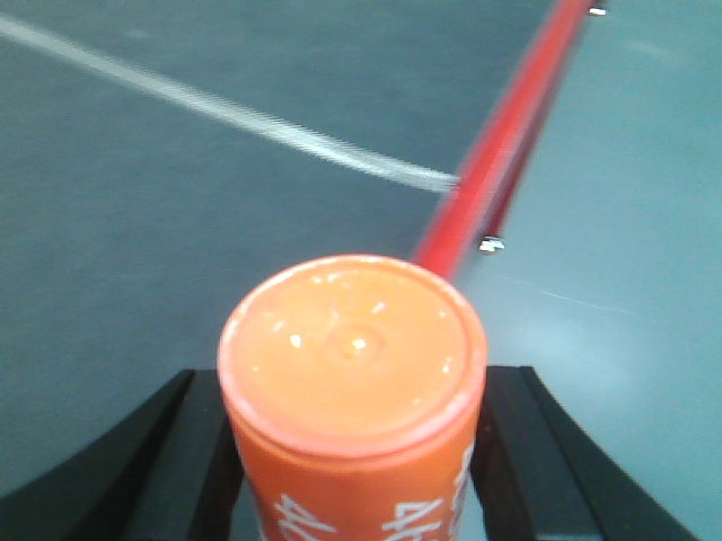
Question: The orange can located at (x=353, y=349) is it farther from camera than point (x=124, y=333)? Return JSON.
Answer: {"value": false}

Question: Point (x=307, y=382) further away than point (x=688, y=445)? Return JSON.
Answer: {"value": false}

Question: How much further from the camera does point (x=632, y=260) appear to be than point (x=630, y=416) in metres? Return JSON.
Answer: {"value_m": 0.22}

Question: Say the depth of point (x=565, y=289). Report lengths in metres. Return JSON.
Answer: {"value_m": 1.66}

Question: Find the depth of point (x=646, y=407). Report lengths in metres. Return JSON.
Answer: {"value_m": 1.48}

